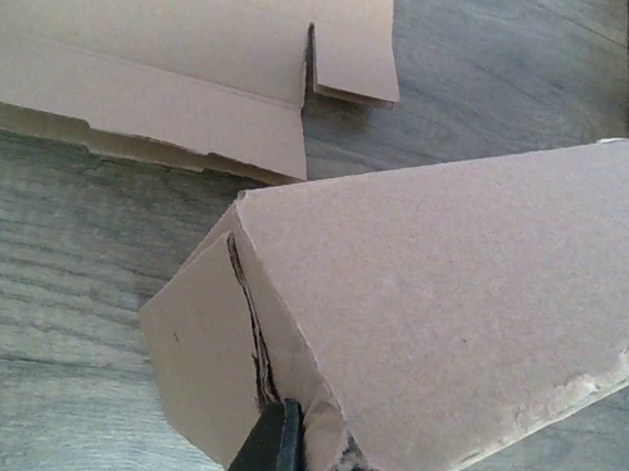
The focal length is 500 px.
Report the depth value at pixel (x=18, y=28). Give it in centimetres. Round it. Approximately 26 cm.
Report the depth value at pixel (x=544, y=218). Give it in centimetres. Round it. Approximately 13 cm.
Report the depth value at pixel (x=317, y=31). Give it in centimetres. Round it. Approximately 33 cm.
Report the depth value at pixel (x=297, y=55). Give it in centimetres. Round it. Approximately 33 cm.
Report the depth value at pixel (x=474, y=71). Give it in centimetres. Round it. Approximately 40 cm.
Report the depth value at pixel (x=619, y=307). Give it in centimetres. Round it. Approximately 11 cm.
